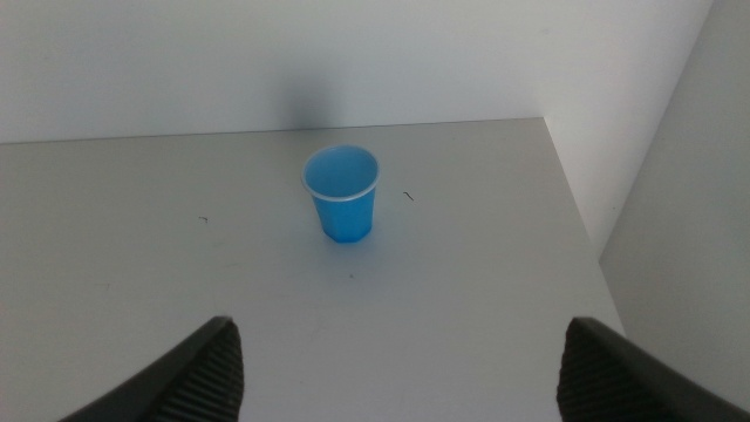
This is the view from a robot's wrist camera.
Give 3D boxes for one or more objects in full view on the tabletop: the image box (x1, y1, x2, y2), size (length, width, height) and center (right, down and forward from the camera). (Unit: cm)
- blue cup: [302, 145, 380, 243], [6.6, 6.5, 7.6], [-3.1, -0.8, 50.6] cm

